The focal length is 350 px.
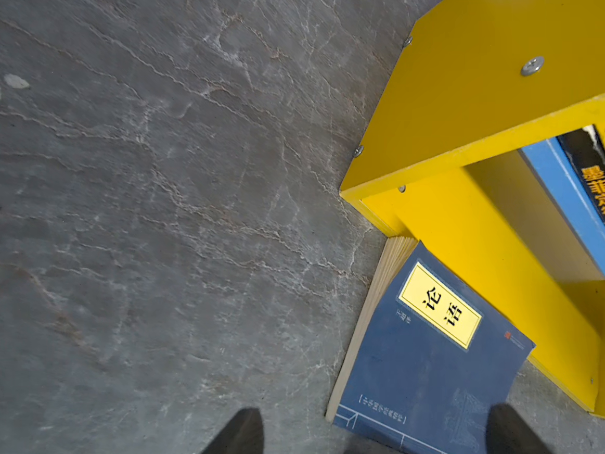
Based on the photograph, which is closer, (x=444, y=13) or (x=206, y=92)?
(x=206, y=92)

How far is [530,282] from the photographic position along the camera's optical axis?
372 mm

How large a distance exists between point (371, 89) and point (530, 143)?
0.169 m

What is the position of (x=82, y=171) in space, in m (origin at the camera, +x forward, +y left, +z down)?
(0.185, 0.099, -0.024)

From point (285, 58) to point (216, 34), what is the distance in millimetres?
46

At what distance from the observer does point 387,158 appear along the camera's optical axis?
0.223 metres

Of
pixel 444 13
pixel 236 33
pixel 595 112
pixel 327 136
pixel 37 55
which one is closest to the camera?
pixel 595 112

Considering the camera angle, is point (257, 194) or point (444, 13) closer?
point (257, 194)

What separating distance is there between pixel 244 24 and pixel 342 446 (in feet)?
0.872

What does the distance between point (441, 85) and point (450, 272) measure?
6.00 inches

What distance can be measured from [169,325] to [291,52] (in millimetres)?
182

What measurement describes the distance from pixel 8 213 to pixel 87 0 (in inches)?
4.06

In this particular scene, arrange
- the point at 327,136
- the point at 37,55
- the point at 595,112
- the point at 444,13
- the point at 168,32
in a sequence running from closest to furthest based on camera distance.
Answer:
the point at 595,112 → the point at 37,55 → the point at 168,32 → the point at 327,136 → the point at 444,13

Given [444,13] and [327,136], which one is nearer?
[327,136]

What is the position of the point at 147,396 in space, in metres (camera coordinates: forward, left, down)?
(0.185, 0.072, 0.077)

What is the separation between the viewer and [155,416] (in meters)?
0.186

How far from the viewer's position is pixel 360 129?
10.87 inches

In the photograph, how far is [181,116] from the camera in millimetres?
210

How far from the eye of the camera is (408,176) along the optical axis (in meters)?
0.204

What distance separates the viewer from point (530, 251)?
382 mm

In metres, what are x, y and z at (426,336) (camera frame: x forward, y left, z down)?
(0.262, -0.098, 0.080)

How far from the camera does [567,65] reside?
0.134m

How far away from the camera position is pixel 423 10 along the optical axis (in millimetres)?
341
